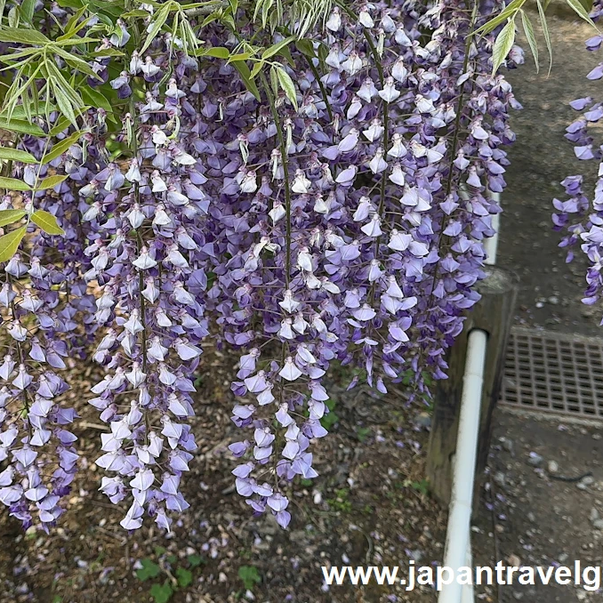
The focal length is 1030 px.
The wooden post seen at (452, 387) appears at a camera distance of 1.570 m.
